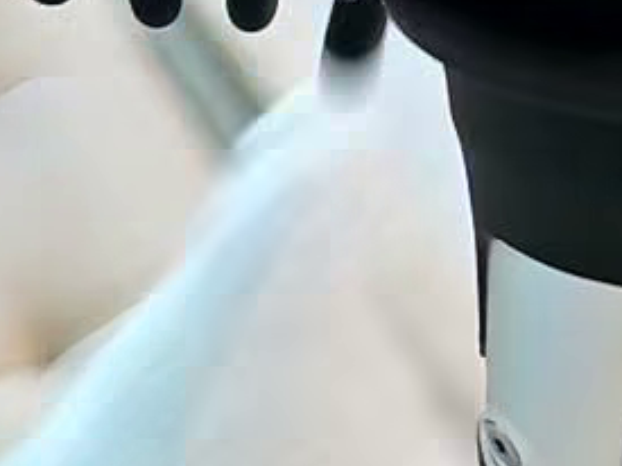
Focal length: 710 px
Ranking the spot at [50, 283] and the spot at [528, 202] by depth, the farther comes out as the spot at [50, 283].
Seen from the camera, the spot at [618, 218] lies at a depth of 6.6cm.
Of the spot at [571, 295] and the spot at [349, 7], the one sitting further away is the spot at [349, 7].
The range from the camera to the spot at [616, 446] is 8.3cm.
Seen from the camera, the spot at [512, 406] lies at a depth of 8.5cm.
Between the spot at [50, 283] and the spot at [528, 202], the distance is 44.7cm.
